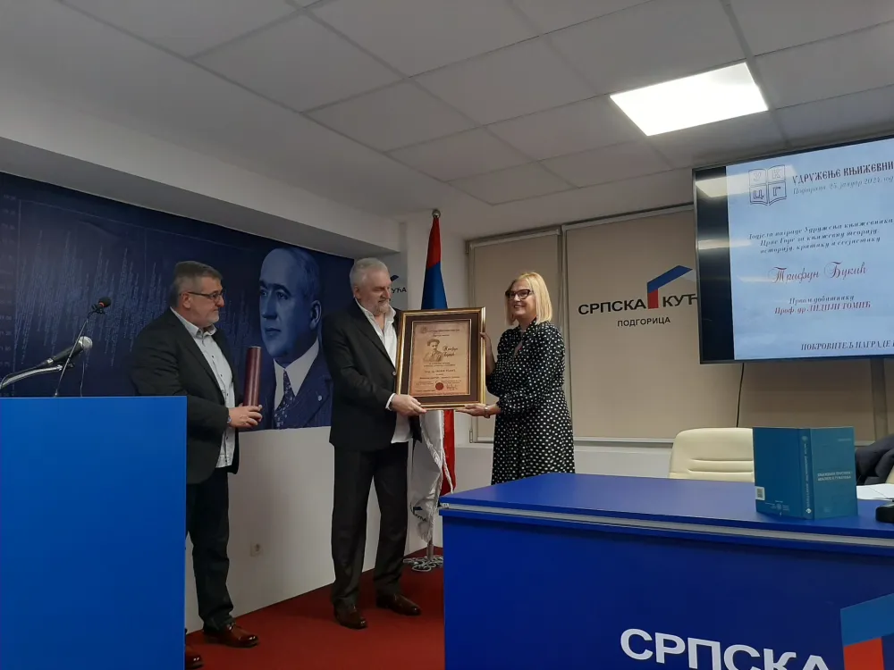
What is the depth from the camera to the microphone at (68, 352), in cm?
218.0
